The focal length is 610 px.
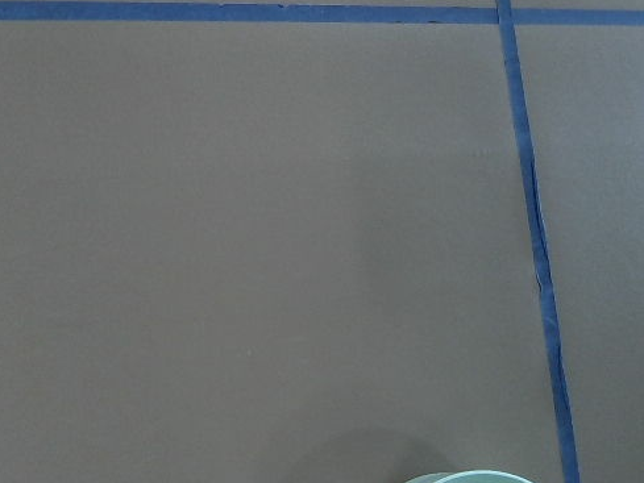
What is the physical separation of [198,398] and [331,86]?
0.175 meters

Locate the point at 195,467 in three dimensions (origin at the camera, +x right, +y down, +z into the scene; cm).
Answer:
(-6.0, 10.7, 28.5)

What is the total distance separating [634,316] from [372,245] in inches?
6.56

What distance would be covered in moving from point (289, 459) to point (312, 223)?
0.119 m

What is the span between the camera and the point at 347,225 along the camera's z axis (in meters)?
0.322

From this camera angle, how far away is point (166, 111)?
305 mm

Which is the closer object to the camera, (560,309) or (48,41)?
(48,41)

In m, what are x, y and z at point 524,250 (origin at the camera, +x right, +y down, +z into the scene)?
(0.114, 0.005, 0.348)

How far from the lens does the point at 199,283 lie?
0.976ft

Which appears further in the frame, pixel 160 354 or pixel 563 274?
pixel 563 274

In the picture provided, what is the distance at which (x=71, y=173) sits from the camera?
0.947 feet

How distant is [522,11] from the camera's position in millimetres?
370

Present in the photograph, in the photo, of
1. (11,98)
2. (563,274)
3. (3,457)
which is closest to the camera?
(3,457)

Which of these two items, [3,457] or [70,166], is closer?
[3,457]

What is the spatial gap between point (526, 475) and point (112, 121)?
284 millimetres

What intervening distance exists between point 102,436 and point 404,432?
0.490ft

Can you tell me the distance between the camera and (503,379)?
1.096 feet

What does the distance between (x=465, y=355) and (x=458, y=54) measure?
0.556 ft

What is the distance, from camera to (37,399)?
27.1cm

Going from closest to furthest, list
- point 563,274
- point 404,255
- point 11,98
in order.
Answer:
point 11,98 < point 404,255 < point 563,274

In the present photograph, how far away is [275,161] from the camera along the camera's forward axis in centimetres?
31.6

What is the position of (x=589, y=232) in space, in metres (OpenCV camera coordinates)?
(0.156, -0.005, 0.361)

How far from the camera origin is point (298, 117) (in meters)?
0.323
